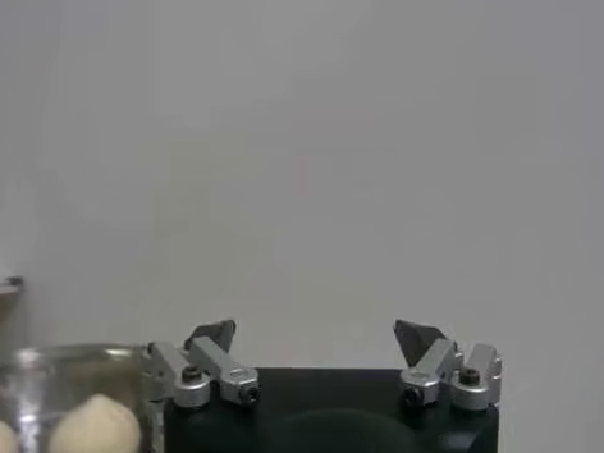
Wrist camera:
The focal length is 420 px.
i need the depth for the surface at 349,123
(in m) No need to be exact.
about 0.55 m
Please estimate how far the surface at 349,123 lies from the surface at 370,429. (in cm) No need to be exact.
about 47 cm
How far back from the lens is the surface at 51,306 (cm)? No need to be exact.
about 86 cm
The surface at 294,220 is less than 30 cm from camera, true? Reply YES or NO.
NO
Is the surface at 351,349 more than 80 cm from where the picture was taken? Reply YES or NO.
NO
